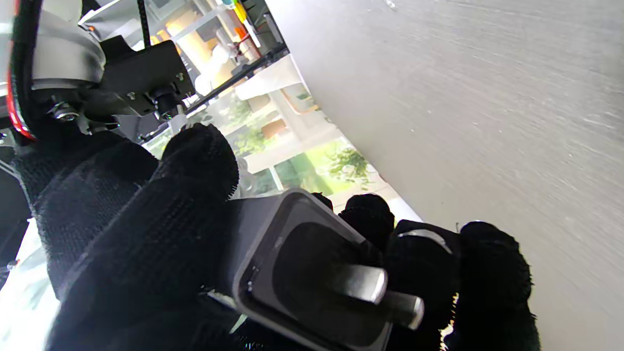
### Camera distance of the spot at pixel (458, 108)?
Looks like 22.9 cm.

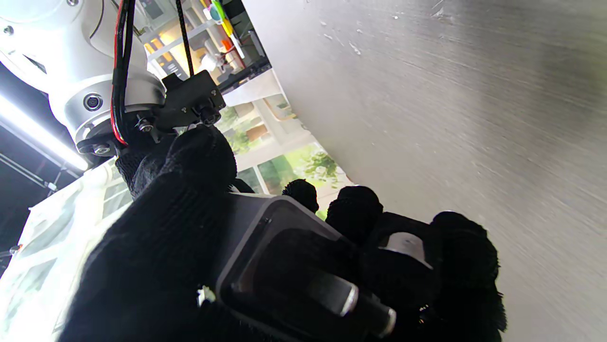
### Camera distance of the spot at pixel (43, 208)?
Looks like 106.8 cm.

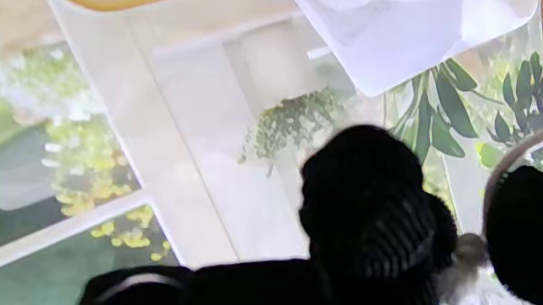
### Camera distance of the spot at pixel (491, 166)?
Looks like 56.1 cm.

